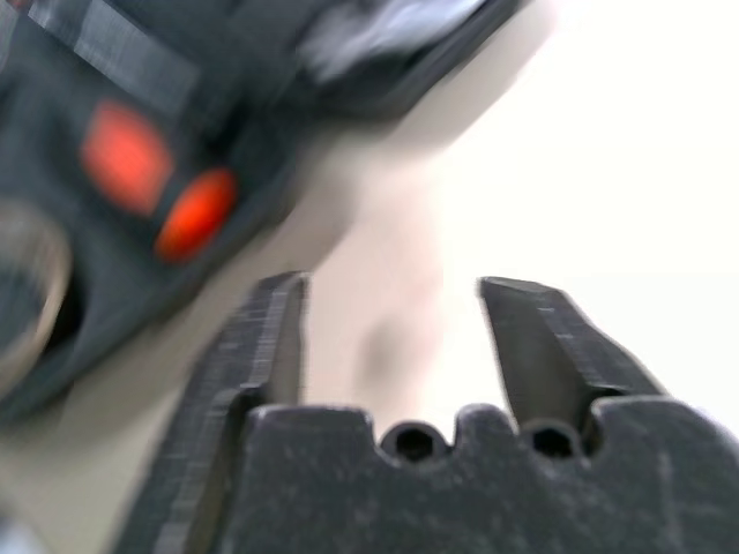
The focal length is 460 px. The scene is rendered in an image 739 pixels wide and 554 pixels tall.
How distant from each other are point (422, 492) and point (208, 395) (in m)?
0.032

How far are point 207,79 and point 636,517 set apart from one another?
6.20 inches

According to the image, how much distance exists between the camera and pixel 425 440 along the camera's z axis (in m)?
0.060

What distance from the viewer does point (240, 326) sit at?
0.074 m

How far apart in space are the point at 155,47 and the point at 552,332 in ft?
0.495

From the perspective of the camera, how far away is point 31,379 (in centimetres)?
11.7

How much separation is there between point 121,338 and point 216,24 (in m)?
0.111

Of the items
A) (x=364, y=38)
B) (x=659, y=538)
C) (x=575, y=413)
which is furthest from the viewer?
(x=364, y=38)

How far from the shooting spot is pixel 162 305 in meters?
0.124

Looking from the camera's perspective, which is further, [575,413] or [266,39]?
[266,39]

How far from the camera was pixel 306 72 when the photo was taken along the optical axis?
15.9 centimetres

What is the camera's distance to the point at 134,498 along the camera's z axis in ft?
0.188

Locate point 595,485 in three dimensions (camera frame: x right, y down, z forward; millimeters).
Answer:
(26, 24, 51)

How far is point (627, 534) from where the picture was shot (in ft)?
0.152

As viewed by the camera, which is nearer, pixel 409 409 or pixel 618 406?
pixel 618 406

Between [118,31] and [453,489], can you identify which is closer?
[453,489]

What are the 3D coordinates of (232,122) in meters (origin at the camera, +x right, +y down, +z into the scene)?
(-0.043, -0.050, 0.149)

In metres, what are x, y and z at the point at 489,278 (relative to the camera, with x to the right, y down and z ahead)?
(0.031, 0.001, 0.113)

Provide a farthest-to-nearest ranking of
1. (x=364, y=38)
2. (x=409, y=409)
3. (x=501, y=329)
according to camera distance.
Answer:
1. (x=364, y=38)
2. (x=409, y=409)
3. (x=501, y=329)

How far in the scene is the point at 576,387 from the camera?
0.066 m

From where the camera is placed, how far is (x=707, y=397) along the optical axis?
0.130m

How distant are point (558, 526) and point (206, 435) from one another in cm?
4.4

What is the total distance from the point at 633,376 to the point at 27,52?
0.195 m
